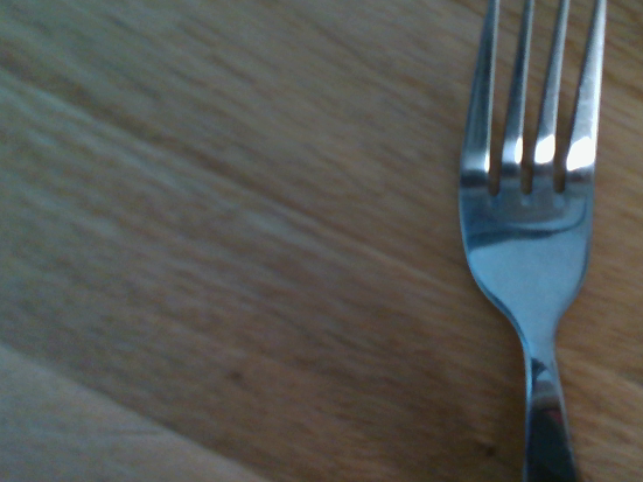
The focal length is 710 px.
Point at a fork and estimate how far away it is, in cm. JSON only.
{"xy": [528, 255], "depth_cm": 13.9}
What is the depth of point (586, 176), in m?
0.143
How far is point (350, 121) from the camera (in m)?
0.143
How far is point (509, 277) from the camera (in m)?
0.138
